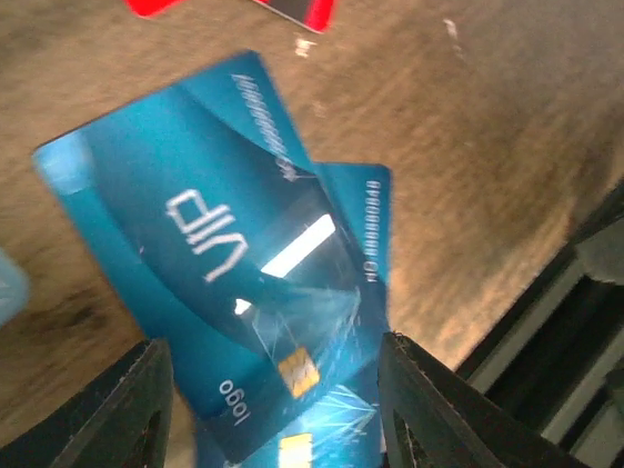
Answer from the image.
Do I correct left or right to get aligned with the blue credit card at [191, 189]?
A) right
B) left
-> B)
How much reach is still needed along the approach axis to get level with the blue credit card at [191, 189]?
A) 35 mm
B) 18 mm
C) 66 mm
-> B)
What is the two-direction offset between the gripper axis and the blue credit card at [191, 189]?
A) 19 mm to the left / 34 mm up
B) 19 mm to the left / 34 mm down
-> A)
